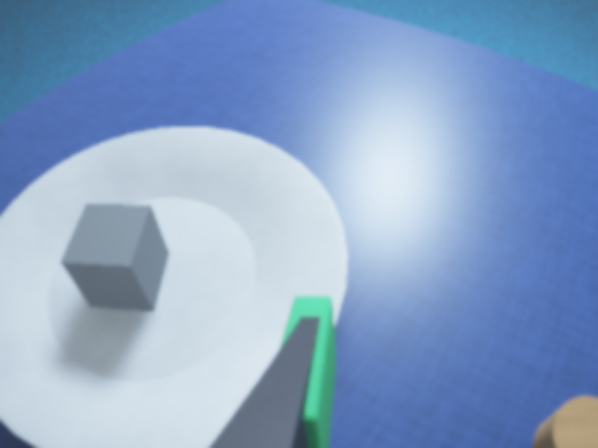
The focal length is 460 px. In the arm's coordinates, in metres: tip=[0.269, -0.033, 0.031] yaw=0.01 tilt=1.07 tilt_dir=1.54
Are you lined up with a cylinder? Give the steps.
Cylinder: at (577, 440)
Where the gripper would land if it went straight down: (431, 426)
Offset right in the picture ≈ 0.048 m
Offset up in the picture ≈ -0.016 m
Picture right, in the arm's axes = (cos(yaw), sin(yaw)) = (cos(0.01), sin(0.01)) = (1.000, 0.010)
Picture up, in the arm's axes = (-sin(yaw), cos(yaw)) = (-0.010, 1.000)
Move = offset right × picture right + offset up × picture up = 0.048 × (1.000, 0.010) + (-0.016) × (-0.010, 1.000) = (0.048, -0.016) m
Goal = tip + move = (0.269, -0.033) + (0.048, -0.016) = (0.317, -0.049) m
Length of the move = √(0.048² + (-0.016)²) = 0.051 m
Lined up (within 0.02 m)? 0.051 ≥ 0.02, so no
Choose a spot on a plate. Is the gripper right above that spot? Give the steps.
Plate: at (202, 317)
Where the gripper would land if it went straight down: (431, 426)
Offset right in the picture ≈ -0.094 m
Offset up in the picture ≈ 0.043 m
Picture right, in the arm's axes = (cos(yaw), sin(yaw)) = (cos(0.01), sin(0.01)) = (1.000, 0.010)
Picture up, in the arm's axes = (-sin(yaw), cos(yaw)) = (-0.010, 1.000)
Move = offset right × picture right + offset up × picture up = -0.094 × (1.000, 0.010) + 0.043 × (-0.010, 1.000) = (-0.094, 0.042) m
Goal = tip + move = (0.269, -0.033) + (-0.094, 0.042) = (0.175, 0.009) m
Length of the move = √((-0.094)² + 0.042²) = 0.103 m
Lined up (within 0.02 m)? 0.103 ≥ 0.02, so no
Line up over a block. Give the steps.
Block: at (118, 256)
Where the gripper would land if it went straight down: (431, 426)
Offset right in the picture ≈ -0.123 m
Offset up in the picture ≈ 0.046 m
Picture right, in the arm's axes = (cos(yaw), sin(yaw)) = (cos(0.01), sin(0.01)) = (1.000, 0.010)
Picture up, in the arm's axes = (-sin(yaw), cos(yaw)) = (-0.010, 1.000)
Move = offset right × picture right + offset up × picture up = -0.123 × (1.000, 0.010) + 0.046 × (-0.010, 1.000) = (-0.123, 0.045) m
Goal = tip + move = (0.269, -0.033) + (-0.123, 0.045) = (0.146, 0.012) m
Length of the move = √((-0.123)² + 0.045²) = 0.131 m
Already lined up (within 0.02 m)? 0.131 ≥ 0.02, so no
